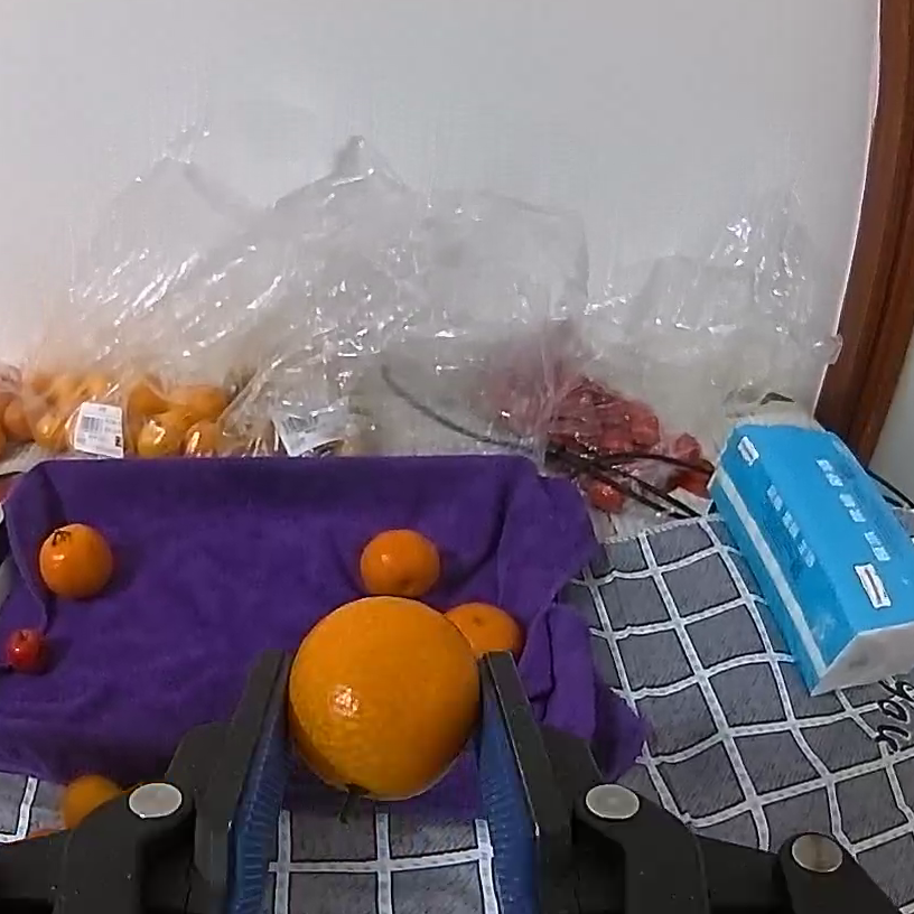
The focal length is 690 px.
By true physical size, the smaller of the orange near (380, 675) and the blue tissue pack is the orange.
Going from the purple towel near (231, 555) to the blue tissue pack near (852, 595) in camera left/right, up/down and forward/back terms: 0.314 m to the right, 0.013 m down and 0.122 m back.
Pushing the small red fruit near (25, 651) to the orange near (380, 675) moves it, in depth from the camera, closer
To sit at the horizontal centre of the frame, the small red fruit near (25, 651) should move right.
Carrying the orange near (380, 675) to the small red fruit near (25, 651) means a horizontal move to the left in the frame.
